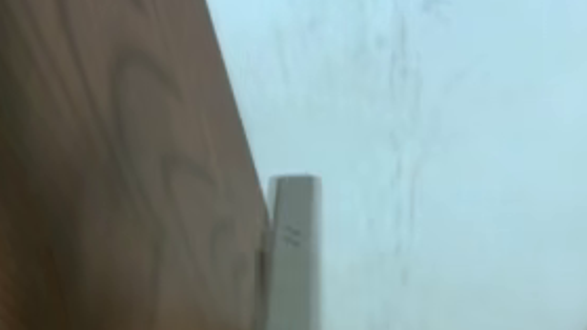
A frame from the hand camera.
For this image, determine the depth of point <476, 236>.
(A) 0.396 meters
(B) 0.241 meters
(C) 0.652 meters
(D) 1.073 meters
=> C
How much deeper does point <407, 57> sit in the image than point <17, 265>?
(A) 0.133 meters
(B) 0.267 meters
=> A
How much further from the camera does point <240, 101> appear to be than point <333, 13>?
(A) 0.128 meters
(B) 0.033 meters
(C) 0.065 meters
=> A
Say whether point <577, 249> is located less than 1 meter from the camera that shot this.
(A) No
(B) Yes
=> B
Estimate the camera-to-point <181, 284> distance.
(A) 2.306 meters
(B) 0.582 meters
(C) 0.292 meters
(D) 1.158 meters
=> B
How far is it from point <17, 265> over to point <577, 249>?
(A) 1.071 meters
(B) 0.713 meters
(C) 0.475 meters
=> C
